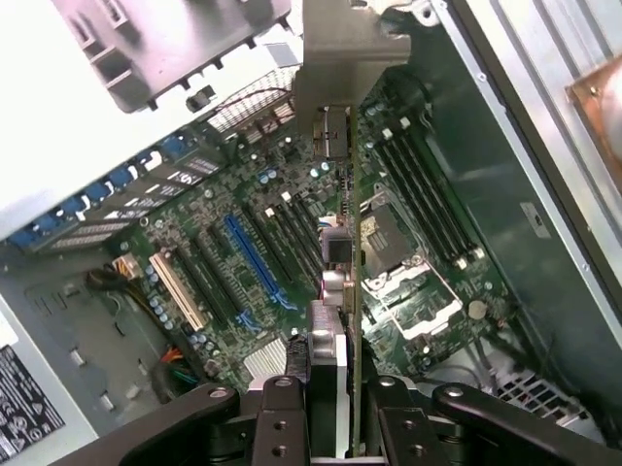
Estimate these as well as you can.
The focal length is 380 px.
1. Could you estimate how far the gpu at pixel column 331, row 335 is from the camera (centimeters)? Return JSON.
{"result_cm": 12}
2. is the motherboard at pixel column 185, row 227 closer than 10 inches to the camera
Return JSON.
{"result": false}
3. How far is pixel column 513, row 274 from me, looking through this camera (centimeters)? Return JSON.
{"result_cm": 36}
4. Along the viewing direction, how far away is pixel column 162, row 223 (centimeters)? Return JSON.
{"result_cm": 38}
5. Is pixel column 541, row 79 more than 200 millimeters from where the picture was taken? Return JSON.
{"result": true}
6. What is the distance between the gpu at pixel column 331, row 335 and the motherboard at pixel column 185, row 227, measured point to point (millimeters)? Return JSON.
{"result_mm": 296}
